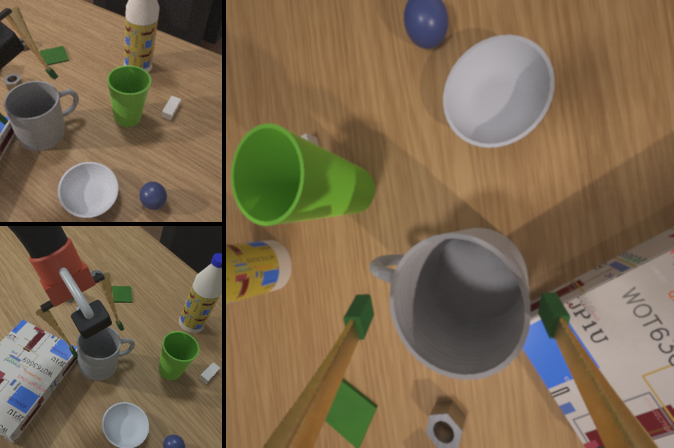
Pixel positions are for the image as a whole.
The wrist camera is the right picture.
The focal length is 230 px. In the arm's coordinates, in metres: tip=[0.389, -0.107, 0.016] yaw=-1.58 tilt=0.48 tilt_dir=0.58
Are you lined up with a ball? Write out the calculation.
Ball: at (426, 22)
Where the gripper would land: (480, 271)
Error right in the picture ≈ -0.037 m
Error up in the picture ≈ 0.212 m
Picture right, in the arm's axes = (cos(yaw), sin(yaw)) = (cos(-1.58), sin(-1.58)) = (-0.009, -1.000)
Picture up, in the arm's axes = (-sin(yaw), cos(yaw)) = (1.000, -0.009)
Move = error right * picture right + error up * picture up = -0.037 * (-0.009, -1.000) + 0.212 * (1.000, -0.009) = (0.212, 0.035) m
Goal = tip + move = (0.389, -0.107) + (0.212, 0.035) = (0.601, -0.072) m
Length of the move = sqrt(0.212^2 + 0.035^2) = 0.215 m
Lined up (within 0.02 m)? 0.215 >= 0.02, so no
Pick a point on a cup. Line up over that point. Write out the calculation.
Cup: at (279, 179)
Where the gripper would land: (480, 271)
Error right in the picture ≈ -0.169 m
Error up in the picture ≈ 0.086 m
Picture right, in the arm's axes = (cos(yaw), sin(yaw)) = (cos(-1.58), sin(-1.58)) = (-0.009, -1.000)
Picture up, in the arm's axes = (-sin(yaw), cos(yaw)) = (1.000, -0.009)
Move = error right * picture right + error up * picture up = -0.169 * (-0.009, -1.000) + 0.086 * (1.000, -0.009) = (0.088, 0.168) m
Goal = tip + move = (0.389, -0.107) + (0.088, 0.168) = (0.477, 0.061) m
Length of the move = sqrt(0.088^2 + 0.168^2) = 0.190 m
Already lined up (within 0.02 m)? 0.190 >= 0.02, so no
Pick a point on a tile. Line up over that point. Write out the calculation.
Tile: at (351, 413)
Where the gripper would land: (480, 271)
Error right in the picture ≈ -0.149 m
Error up in the picture ≈ -0.168 m
Picture right, in the arm's axes = (cos(yaw), sin(yaw)) = (cos(-1.58), sin(-1.58)) = (-0.009, -1.000)
Picture up, in the arm's axes = (-sin(yaw), cos(yaw)) = (1.000, -0.009)
Move = error right * picture right + error up * picture up = -0.149 * (-0.009, -1.000) + (-0.168) * (1.000, -0.009) = (-0.167, 0.151) m
Goal = tip + move = (0.389, -0.107) + (-0.167, 0.151) = (0.222, 0.044) m
Length of the move = sqrt((-0.167)^2 + 0.151^2) = 0.225 m
Already lined up (within 0.02 m)? 0.225 >= 0.02, so no
